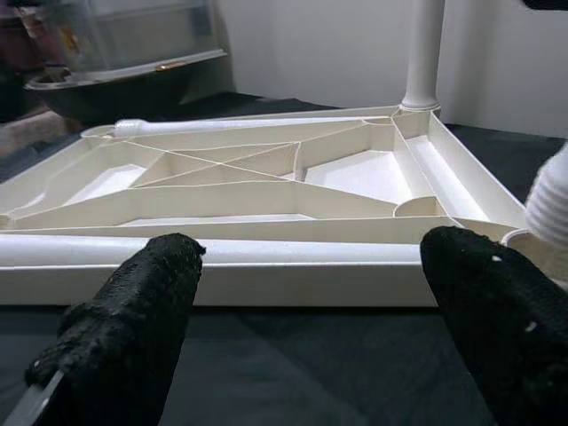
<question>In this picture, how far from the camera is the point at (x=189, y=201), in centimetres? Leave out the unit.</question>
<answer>30.4</answer>
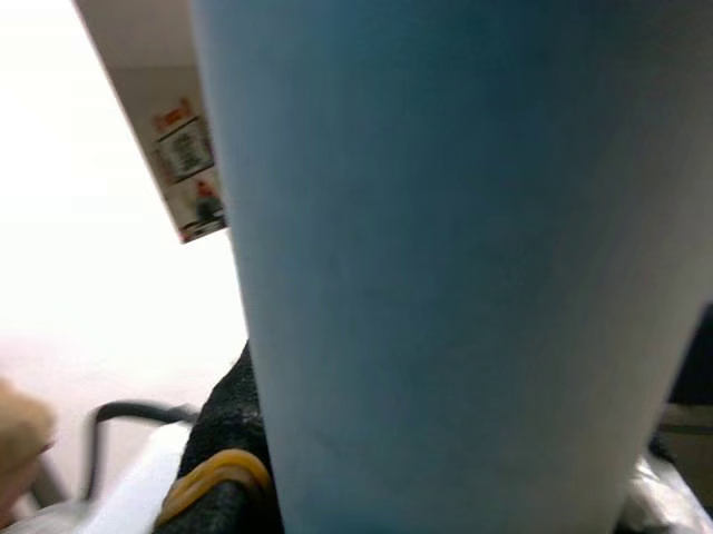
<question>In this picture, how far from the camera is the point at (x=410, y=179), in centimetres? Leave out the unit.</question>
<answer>4.1</answer>
